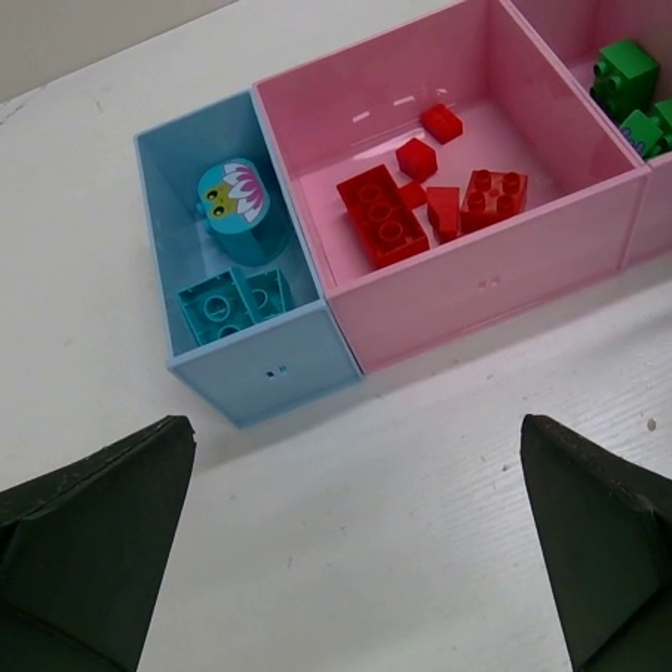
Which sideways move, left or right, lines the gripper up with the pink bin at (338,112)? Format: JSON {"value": "left"}
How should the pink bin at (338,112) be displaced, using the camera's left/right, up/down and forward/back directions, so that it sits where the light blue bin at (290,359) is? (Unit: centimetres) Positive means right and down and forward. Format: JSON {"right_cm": -1.7, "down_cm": 15.4, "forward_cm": -8.6}
